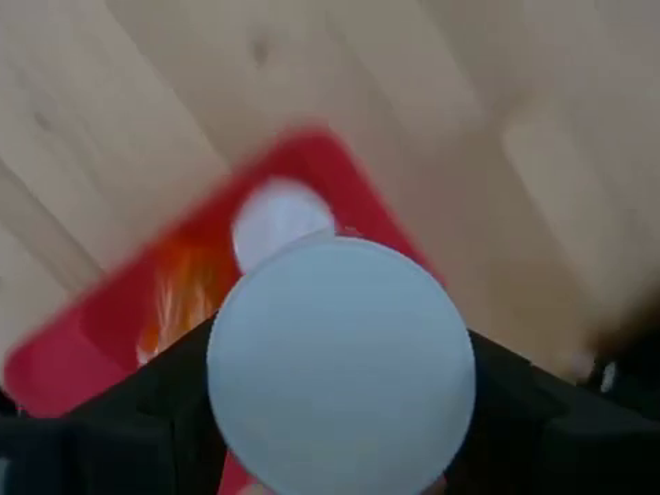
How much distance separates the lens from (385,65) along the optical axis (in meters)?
0.25

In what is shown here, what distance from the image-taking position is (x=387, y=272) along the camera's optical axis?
76 millimetres

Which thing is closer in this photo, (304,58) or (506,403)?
(506,403)

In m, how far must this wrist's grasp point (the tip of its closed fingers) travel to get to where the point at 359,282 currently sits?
0.04

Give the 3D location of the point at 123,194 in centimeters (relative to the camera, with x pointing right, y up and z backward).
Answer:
(-11.4, 2.9, -23.7)

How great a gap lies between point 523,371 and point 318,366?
0.106ft

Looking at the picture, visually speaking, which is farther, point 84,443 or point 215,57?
point 215,57

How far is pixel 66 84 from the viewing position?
22.2 cm

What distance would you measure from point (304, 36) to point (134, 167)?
0.384 ft

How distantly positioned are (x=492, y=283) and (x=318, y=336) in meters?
0.24

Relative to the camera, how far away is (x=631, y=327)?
320 mm

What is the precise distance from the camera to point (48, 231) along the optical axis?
0.762 ft

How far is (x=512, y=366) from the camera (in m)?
0.07

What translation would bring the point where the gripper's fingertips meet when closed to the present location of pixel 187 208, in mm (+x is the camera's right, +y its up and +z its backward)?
(-80, 41, -135)

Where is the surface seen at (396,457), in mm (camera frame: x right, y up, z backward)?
(10, -33, -71)

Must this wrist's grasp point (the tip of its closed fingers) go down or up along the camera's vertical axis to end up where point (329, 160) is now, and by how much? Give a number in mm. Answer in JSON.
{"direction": "up", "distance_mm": 69}

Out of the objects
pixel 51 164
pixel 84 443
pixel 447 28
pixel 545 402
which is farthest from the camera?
pixel 447 28

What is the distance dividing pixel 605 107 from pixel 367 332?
0.928 feet

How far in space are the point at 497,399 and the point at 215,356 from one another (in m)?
0.04

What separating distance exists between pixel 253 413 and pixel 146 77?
215 millimetres

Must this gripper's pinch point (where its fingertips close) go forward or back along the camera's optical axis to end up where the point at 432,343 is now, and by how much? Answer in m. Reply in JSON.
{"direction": "back", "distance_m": 0.034}

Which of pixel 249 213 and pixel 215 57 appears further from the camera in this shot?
pixel 215 57

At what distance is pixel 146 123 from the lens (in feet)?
0.77

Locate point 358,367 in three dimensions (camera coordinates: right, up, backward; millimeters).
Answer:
(4, -19, -73)

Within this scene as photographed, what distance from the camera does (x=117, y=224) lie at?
0.785ft

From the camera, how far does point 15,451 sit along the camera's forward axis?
3.4cm

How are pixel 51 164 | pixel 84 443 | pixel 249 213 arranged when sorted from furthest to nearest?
pixel 51 164
pixel 249 213
pixel 84 443
